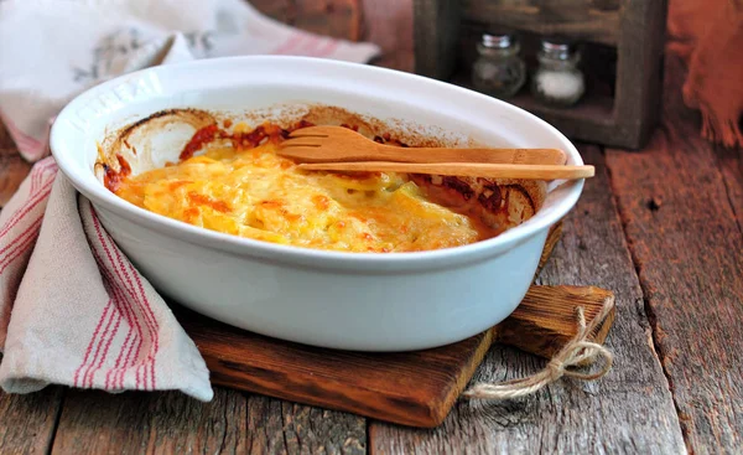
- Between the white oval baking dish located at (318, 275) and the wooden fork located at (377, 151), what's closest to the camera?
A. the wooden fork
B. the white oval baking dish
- B
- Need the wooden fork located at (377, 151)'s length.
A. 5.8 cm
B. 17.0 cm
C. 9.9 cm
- B
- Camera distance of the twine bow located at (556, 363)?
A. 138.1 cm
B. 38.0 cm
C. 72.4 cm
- C
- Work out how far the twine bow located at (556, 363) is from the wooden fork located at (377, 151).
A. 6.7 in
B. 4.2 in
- A
